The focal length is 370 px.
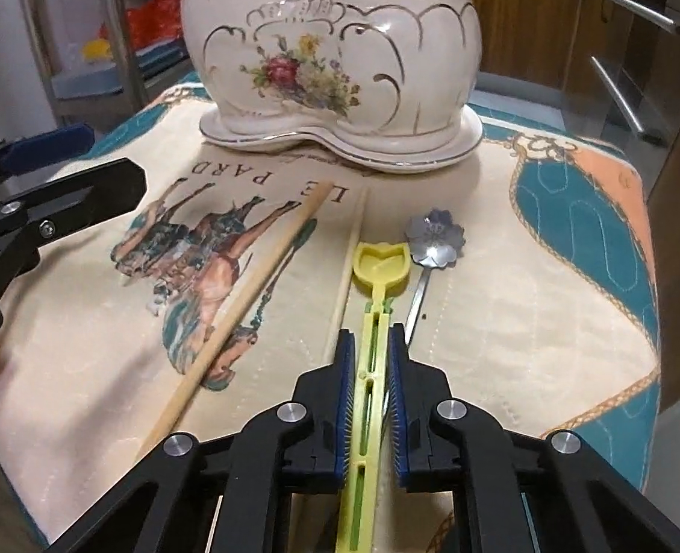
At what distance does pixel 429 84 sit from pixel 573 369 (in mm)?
134

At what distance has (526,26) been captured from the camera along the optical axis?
108.6cm

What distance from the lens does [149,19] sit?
51.4 cm

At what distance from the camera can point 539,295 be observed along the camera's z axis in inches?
5.62

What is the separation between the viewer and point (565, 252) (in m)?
0.156

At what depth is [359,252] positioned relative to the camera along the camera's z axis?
0.157 meters

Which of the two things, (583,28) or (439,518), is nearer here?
(439,518)

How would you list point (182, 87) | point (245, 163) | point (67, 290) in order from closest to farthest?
point (67, 290) → point (245, 163) → point (182, 87)

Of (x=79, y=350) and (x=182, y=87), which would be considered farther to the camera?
(x=182, y=87)

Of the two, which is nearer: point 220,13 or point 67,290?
point 220,13

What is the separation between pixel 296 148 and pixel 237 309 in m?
0.123

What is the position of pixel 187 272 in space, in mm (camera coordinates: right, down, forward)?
(-73, -1, 167)

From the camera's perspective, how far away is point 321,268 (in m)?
0.164

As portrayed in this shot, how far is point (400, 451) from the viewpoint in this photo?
73mm

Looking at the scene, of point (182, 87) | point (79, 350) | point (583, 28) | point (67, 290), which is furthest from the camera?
point (583, 28)

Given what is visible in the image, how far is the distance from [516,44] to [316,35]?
4.911 ft

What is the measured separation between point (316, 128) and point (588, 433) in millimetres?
200

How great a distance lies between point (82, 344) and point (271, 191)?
0.429ft

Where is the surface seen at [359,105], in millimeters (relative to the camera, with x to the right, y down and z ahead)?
(8, -79, 160)

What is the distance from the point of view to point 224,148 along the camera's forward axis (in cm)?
23.7

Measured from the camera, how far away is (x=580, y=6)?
2.975 ft

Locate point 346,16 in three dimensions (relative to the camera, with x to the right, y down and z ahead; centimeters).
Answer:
(0.0, -11.0, 13.0)

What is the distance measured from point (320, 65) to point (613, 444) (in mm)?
201
